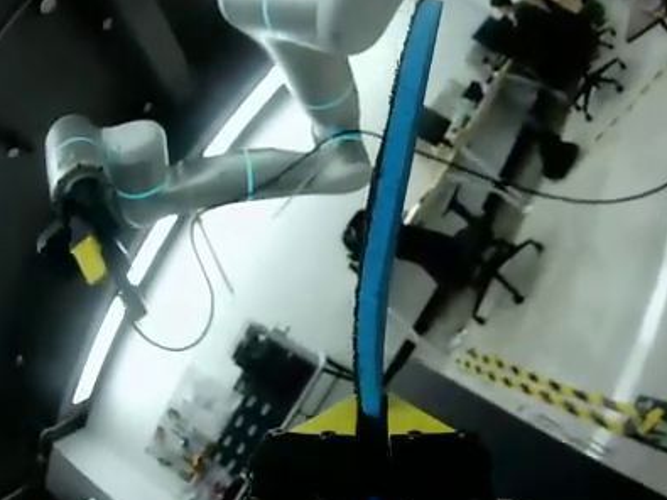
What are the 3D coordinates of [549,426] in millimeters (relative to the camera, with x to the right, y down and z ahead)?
(824, 690, 1076)

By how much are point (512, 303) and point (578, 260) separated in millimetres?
539

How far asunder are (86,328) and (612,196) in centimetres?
419.4

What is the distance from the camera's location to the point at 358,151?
663mm

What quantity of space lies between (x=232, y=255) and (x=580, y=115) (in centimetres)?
330.5

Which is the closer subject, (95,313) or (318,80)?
(318,80)

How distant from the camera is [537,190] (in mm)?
2471

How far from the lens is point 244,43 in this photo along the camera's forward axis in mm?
3047

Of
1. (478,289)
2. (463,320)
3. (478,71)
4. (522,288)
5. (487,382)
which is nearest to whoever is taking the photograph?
(487,382)

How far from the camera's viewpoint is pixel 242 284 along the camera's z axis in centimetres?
309.2

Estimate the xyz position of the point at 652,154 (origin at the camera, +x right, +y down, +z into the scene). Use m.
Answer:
(1.619, -0.524, 1.239)

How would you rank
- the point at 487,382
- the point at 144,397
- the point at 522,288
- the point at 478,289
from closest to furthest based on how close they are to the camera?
the point at 487,382 → the point at 522,288 → the point at 478,289 → the point at 144,397

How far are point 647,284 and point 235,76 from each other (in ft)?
11.30

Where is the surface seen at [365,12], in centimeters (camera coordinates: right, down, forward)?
(2.3, -21.7, 27.3)

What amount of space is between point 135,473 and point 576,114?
5.58 m

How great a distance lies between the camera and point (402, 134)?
82 mm

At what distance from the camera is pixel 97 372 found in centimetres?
267.3

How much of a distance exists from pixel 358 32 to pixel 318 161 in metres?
0.36

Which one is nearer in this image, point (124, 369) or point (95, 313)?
point (95, 313)

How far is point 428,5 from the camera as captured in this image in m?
0.08

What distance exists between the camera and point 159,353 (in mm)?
3035

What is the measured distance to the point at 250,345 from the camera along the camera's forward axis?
2671mm

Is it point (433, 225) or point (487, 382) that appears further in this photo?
point (433, 225)
